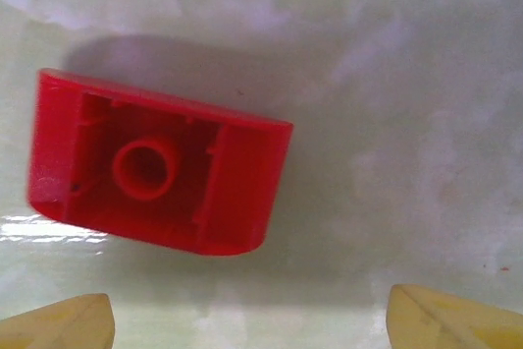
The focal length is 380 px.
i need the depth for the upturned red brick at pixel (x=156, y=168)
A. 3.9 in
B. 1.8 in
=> A.
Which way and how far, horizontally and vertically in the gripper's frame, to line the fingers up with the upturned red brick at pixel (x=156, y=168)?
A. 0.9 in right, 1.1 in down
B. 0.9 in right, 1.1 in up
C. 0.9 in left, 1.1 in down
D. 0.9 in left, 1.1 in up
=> D.
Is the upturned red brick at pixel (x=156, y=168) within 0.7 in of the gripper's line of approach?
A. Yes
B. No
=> B.
